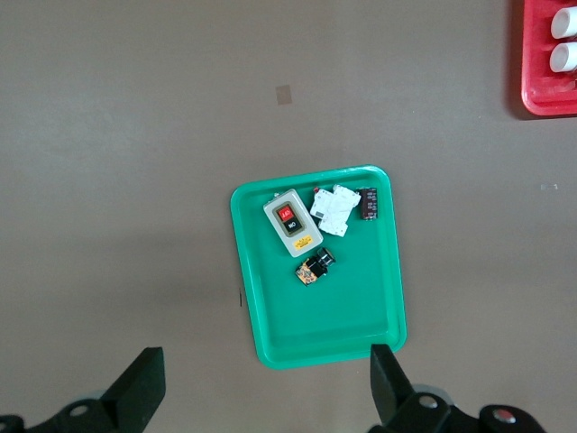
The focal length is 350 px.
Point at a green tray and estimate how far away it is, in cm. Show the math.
Position in the image: (329, 320)
Opposite edges: (307, 174), (335, 361)
Size in the image = √((335 − 307)² + (361 − 174)²) = 189 px
True size ≈ 32.8 cm
Depth = focal length × true size ÷ size in the image = 350 × 32.8 ÷ 189 = 60.7 cm
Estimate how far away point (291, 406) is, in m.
0.65
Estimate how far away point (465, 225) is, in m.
0.59
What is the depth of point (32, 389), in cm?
65.0
